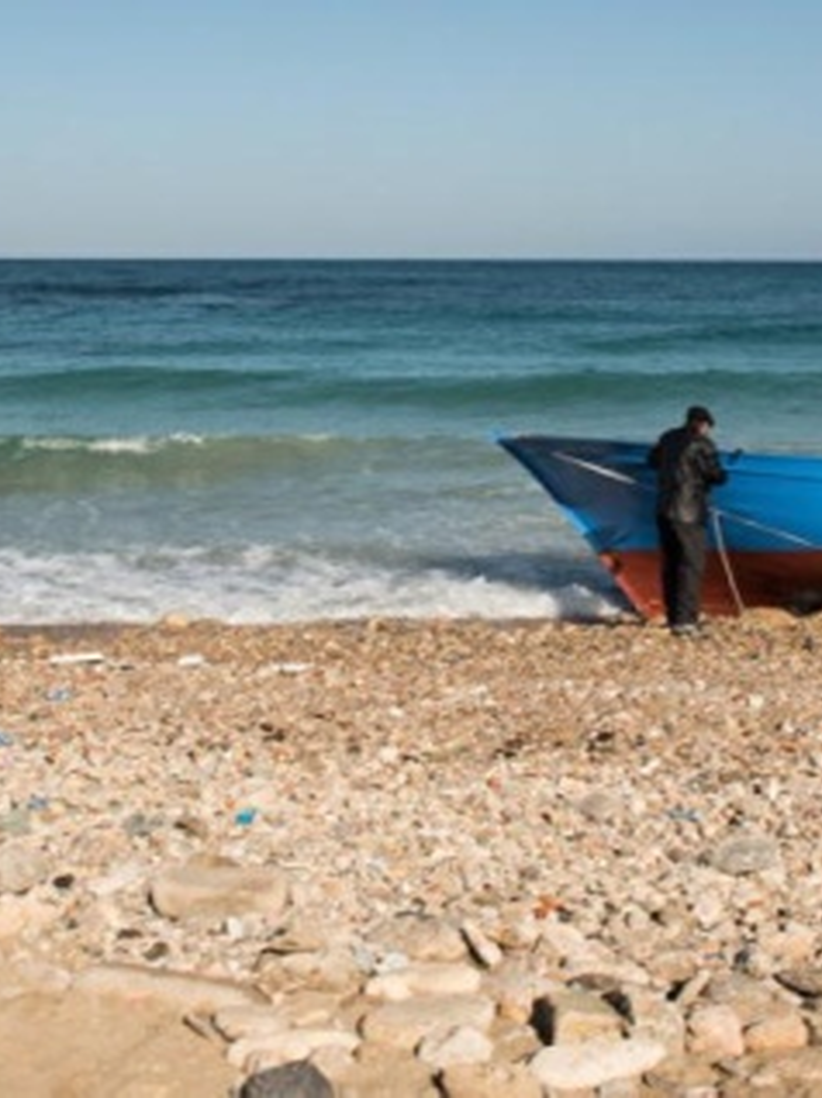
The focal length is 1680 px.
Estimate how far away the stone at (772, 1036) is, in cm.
493.0
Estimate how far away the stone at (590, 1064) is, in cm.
480.9
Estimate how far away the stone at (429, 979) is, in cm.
540.2
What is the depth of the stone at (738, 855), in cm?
637.9
